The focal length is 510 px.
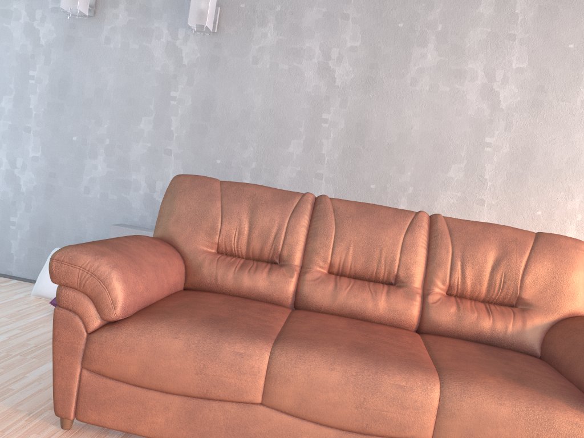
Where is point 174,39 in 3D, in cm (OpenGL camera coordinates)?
(-80, 122, -344)

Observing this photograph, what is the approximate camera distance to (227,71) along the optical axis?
11.2 feet

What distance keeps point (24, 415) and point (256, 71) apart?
7.91ft

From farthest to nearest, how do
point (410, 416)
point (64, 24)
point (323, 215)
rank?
point (64, 24)
point (323, 215)
point (410, 416)

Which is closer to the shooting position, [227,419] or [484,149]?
[227,419]

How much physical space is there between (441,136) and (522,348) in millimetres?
1549

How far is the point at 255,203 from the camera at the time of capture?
95.5 inches

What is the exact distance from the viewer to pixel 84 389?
1746 mm

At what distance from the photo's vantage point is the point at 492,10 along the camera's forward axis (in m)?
3.18

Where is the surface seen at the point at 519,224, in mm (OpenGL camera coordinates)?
(1445, -34, -3215)

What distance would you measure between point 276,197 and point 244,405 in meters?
1.07

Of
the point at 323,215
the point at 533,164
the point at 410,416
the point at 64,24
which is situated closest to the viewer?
the point at 410,416

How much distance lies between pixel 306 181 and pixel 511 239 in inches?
56.3

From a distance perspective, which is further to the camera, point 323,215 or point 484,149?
point 484,149

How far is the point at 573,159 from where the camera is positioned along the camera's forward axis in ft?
10.4

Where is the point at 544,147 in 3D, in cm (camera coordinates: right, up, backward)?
(159, 45, -318)

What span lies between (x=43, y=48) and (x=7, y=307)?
1816 mm

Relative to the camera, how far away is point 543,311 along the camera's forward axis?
86.6 inches

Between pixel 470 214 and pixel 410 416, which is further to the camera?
pixel 470 214

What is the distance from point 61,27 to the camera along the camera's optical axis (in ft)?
11.6

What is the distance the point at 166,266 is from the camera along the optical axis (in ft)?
7.09

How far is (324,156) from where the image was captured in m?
3.35

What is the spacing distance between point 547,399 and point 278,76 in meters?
2.49
